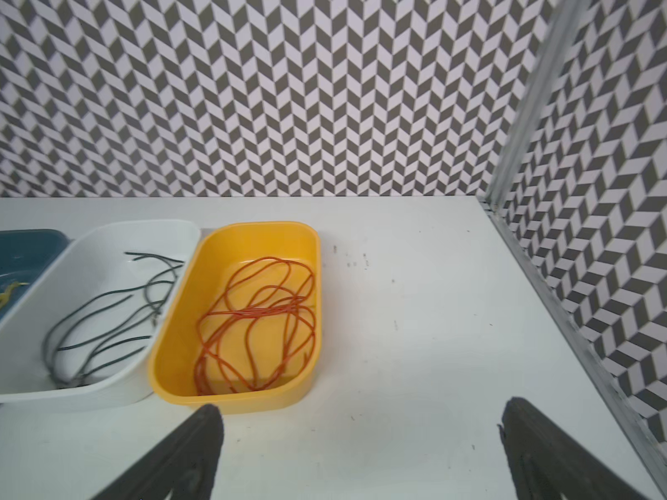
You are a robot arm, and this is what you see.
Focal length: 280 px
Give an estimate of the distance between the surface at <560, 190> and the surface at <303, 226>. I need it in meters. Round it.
0.42

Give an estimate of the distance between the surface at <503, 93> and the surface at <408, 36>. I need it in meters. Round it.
0.19

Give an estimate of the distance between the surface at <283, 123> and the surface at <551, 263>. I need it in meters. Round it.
0.52

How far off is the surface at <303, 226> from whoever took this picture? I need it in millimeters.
418

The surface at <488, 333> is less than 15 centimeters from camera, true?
No

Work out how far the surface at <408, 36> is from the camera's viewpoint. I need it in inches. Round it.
17

